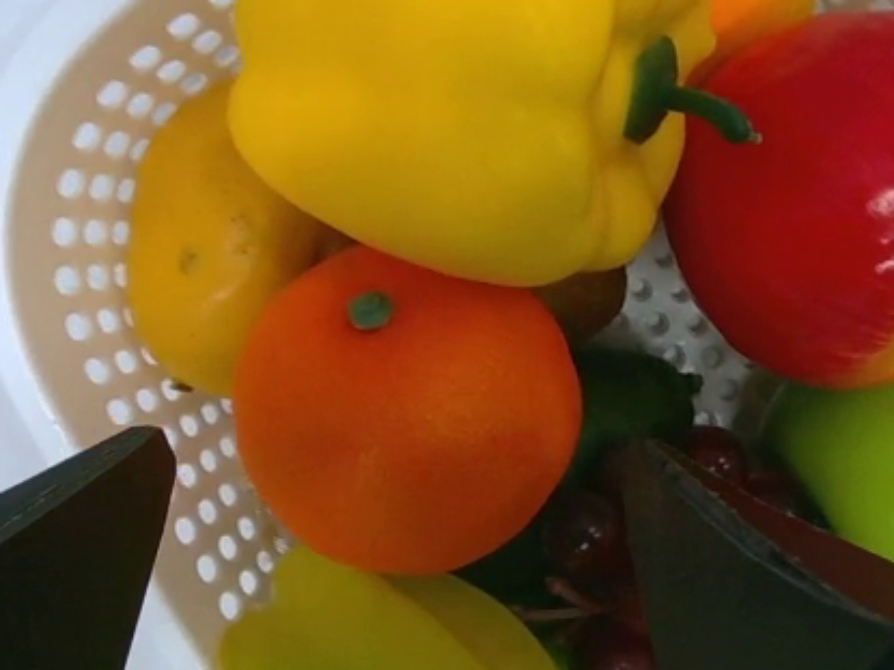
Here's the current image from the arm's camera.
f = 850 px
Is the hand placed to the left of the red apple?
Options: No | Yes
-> Yes
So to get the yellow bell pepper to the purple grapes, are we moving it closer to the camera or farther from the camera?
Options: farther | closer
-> farther
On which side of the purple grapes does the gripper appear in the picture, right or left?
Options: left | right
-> left
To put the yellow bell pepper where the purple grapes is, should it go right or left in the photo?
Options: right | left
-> right
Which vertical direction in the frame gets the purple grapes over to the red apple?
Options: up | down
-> up
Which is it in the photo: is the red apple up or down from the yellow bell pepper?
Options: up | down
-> down
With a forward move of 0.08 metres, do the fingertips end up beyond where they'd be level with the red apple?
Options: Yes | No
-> Yes
